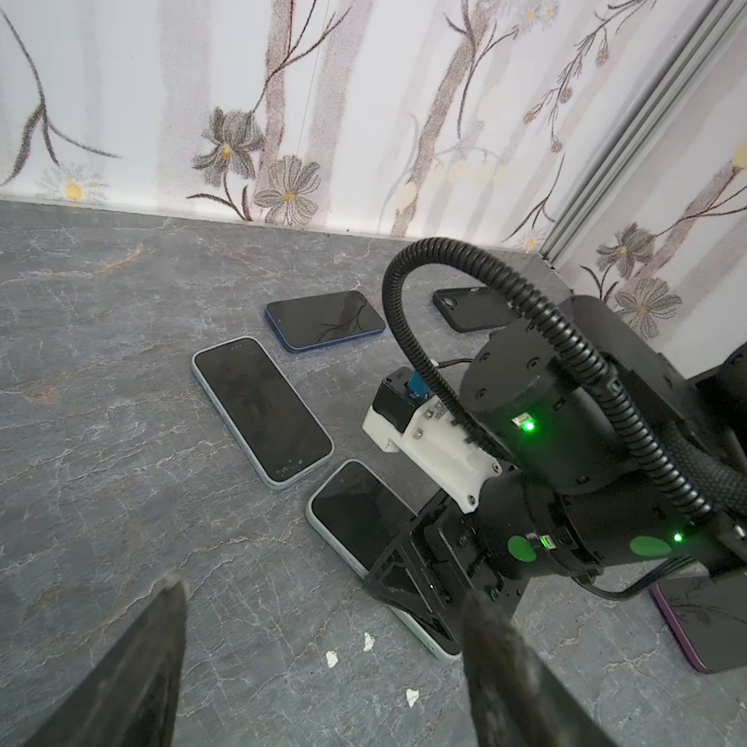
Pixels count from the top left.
Looking down the gripper's axis, the fingertips are behind the blue phone @ column 312, row 322 by 39.8 cm.
Looking down the gripper's axis, the fingertips are behind the phone case @ column 205, row 385 by 27.7 cm.
To reach the phone case @ column 205, row 385, the hand has to go left.
